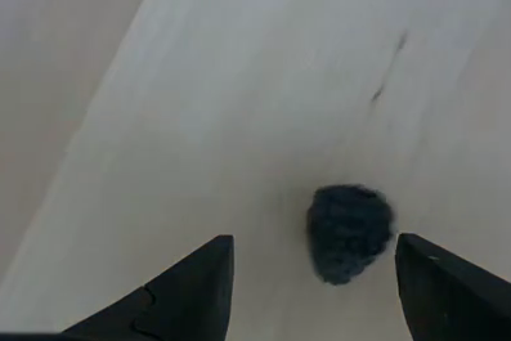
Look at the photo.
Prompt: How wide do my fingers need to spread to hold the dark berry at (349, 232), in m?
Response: 0.023

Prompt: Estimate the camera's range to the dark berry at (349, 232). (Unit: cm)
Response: 10.6

